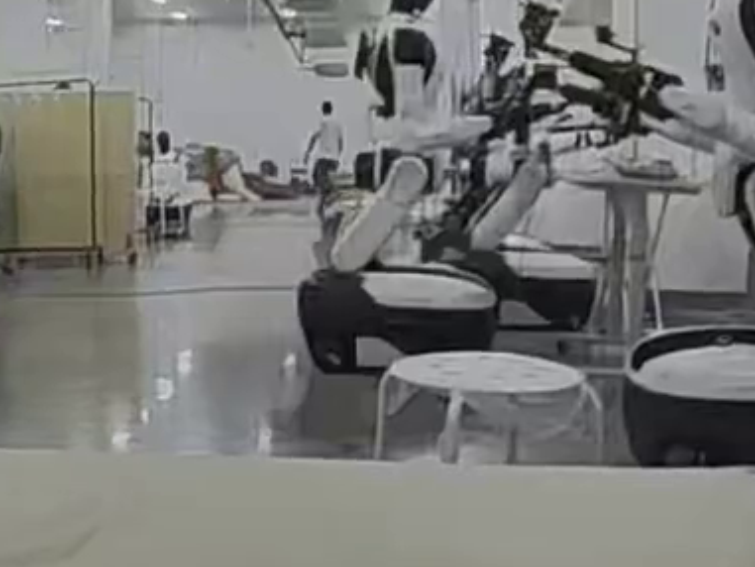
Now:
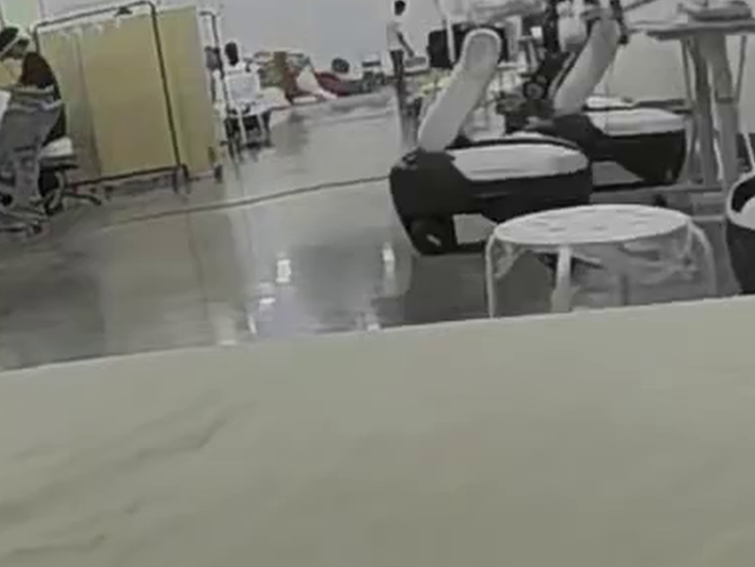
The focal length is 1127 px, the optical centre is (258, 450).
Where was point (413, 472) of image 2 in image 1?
out of view
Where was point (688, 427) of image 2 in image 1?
out of view
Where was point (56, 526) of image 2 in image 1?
out of view
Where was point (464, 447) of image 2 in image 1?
out of view
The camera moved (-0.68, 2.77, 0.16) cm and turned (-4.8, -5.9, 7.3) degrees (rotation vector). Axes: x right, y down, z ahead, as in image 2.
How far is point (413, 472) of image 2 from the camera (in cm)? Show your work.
Same point in image 1: out of view, so can't triangulate
Depth ≈ 74.3 cm
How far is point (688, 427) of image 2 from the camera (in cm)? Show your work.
Same point in image 1: out of view, so can't triangulate
Depth ≈ 73.5 cm
